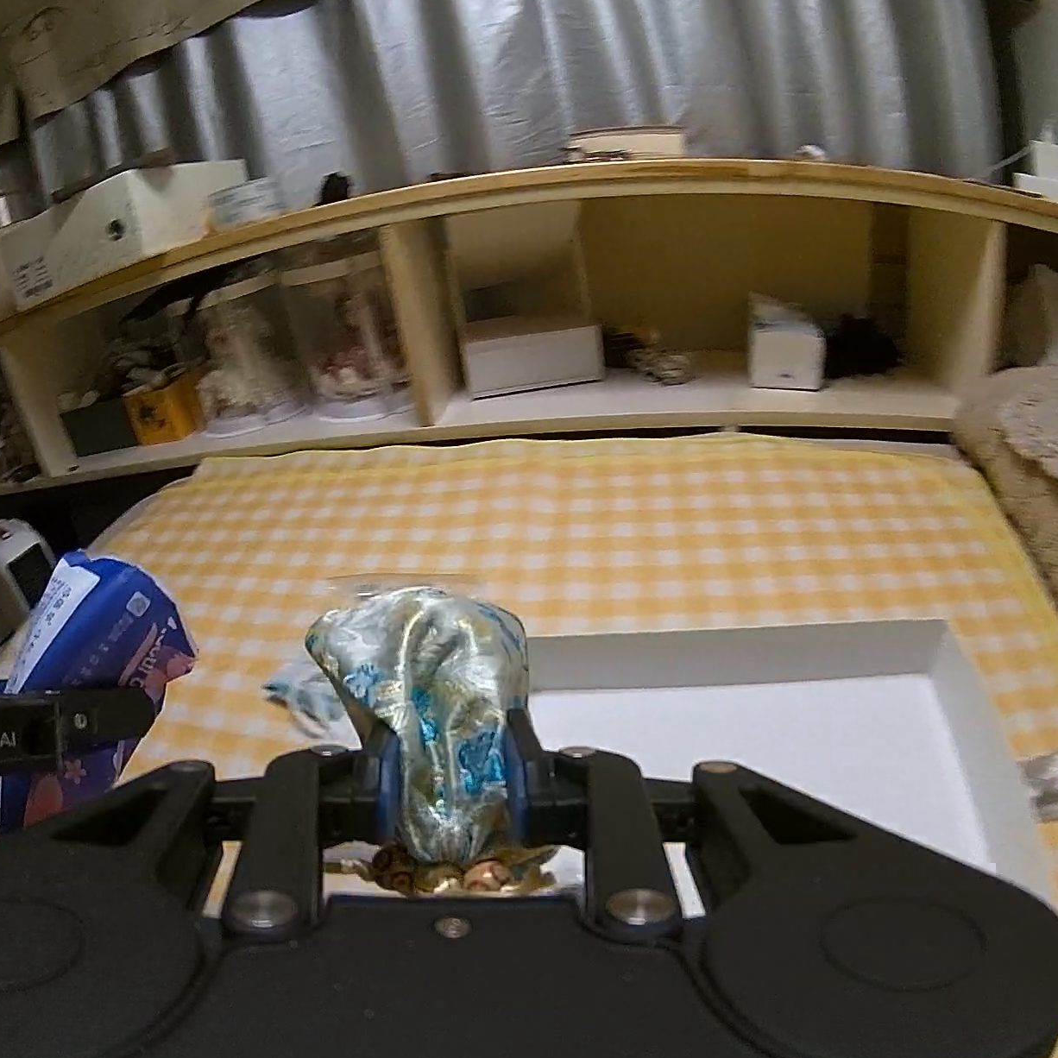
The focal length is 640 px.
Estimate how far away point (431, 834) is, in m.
0.107
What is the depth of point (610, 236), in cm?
78.4
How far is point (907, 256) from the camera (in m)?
0.679
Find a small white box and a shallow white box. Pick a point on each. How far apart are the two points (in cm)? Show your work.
Small white box: at (513, 353), depth ≈ 76.9 cm
Shallow white box: at (877, 719), depth ≈ 35.9 cm
Gap in the image plane ≈ 42.6 cm
Depth gap = 76.9 - 35.9 = 41.0 cm
Distance = √(gap in the image plane² + depth gap²) = √(42.6² + 41.0²) = 59.1 cm
